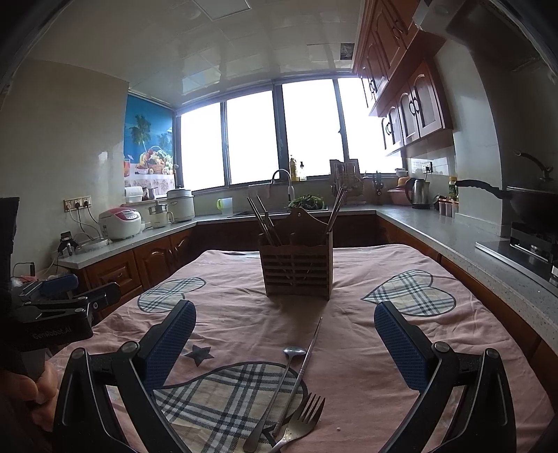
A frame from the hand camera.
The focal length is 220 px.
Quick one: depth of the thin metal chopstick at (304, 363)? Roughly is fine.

0.25 m

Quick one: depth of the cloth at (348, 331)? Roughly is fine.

0.31 m

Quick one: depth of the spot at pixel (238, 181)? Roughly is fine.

2.35 m

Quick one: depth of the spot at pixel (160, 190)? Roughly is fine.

2.11 m

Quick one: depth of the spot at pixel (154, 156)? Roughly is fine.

1.96 m

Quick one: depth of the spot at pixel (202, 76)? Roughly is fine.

1.64 m

